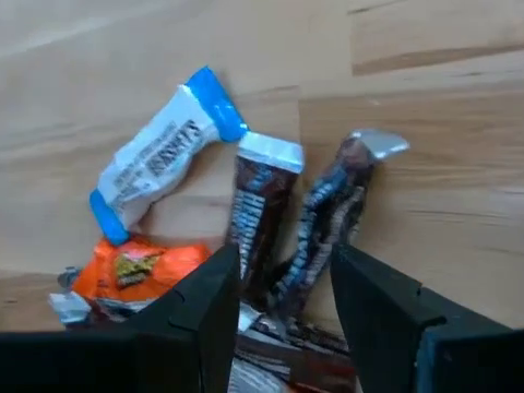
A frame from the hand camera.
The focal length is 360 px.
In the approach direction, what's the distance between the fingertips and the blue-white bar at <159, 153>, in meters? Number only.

0.066

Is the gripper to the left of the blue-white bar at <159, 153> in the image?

No.

